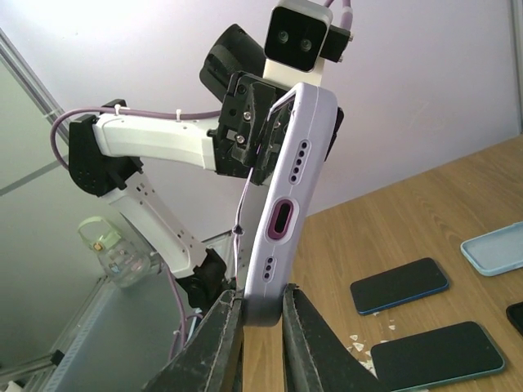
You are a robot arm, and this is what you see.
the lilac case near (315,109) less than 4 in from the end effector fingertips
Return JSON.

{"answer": true}

